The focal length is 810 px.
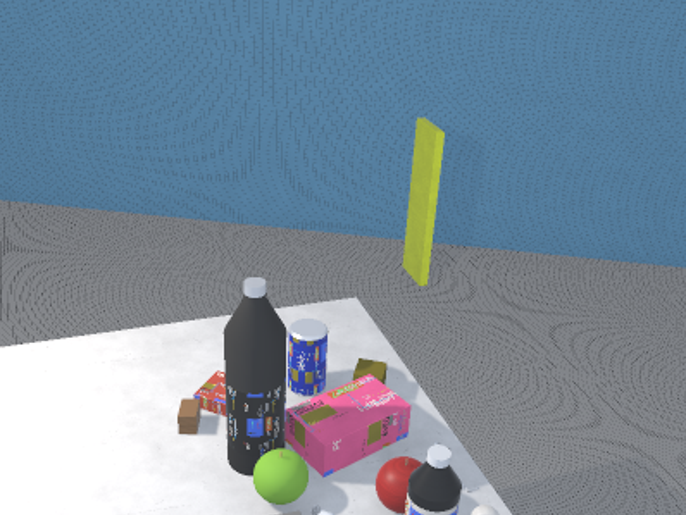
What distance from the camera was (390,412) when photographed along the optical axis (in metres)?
1.247

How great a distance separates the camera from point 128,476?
118.6cm

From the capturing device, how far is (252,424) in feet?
3.777

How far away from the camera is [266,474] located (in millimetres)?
1115

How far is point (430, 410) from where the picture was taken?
135.9cm

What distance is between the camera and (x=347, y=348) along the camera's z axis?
1.515 metres

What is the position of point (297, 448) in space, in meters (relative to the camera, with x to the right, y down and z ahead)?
(-0.072, 0.303, 1.245)

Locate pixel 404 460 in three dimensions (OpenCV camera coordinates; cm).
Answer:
(8.7, 29.4, 113.4)

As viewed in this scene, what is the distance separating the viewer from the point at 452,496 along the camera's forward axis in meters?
1.008

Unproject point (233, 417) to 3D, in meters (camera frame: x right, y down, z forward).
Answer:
(-0.159, 0.236, 1.160)

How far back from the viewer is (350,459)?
122.4cm

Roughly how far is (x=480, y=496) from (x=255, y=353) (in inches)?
15.86

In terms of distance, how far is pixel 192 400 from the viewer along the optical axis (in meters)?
1.295
